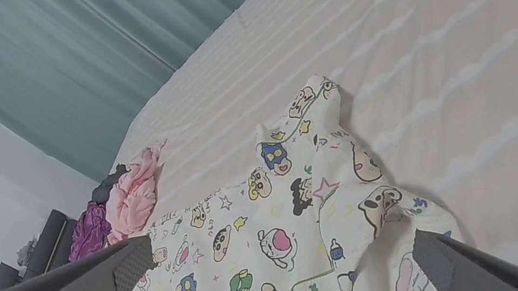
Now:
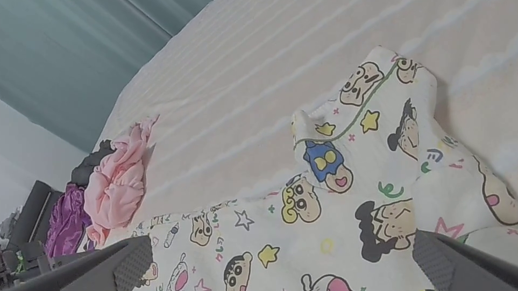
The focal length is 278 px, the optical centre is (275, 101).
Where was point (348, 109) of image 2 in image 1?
[293, 120]
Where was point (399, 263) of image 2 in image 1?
[311, 213]
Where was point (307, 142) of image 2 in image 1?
[263, 144]
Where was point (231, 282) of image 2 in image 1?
[217, 247]
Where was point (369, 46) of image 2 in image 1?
[309, 75]
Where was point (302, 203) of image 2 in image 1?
[260, 185]
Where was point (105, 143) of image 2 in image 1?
[120, 166]
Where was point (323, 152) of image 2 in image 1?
[273, 150]
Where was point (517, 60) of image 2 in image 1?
[397, 76]
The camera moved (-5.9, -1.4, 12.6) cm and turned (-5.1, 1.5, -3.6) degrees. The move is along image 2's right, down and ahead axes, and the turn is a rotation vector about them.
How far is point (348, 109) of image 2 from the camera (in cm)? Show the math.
In image 1: (293, 120)
Lens distortion: small
With the camera's turn undone = (293, 120) rotated by (5.1, -1.5, 3.6) degrees = (285, 96)
Parallax in x = 285 - 348 = -63 px
Pixels from centre = 285 - 275 = 10 px
Depth = (focal length * move right - pixels from centre * move ahead) / parallax = (278 * (-5.9) - 10 * 12.6) / (-63) = (-1640.2 - 126) / (-63) = -1766.2 / (-63) = 28.0 cm
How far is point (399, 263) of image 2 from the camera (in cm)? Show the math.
In image 1: (311, 213)
Lens distortion: too large to triangulate
Depth ~ 16.1 cm
